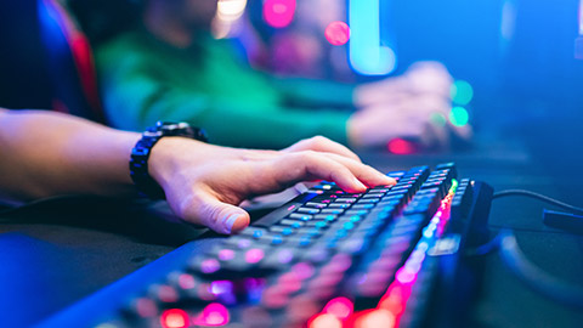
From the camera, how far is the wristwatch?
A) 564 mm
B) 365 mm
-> A
